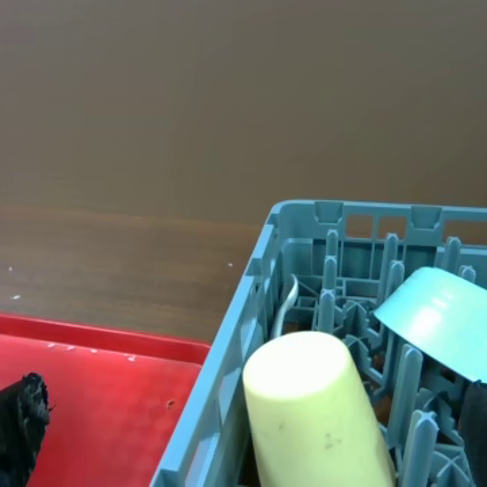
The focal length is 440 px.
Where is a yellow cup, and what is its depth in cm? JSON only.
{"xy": [315, 432], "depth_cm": 20.5}
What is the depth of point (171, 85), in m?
0.612
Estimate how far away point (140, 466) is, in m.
0.291
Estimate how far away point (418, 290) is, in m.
0.280
